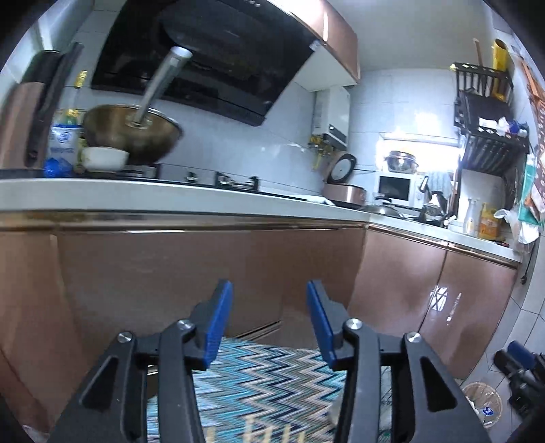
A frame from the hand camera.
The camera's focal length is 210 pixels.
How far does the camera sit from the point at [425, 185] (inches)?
38.9 in
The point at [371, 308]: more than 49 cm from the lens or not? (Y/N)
Y
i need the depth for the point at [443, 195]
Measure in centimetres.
96.5 cm
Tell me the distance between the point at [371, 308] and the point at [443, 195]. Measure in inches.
33.1 in
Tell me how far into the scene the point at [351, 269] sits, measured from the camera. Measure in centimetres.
97.5 cm
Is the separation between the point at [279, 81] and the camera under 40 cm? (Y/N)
N
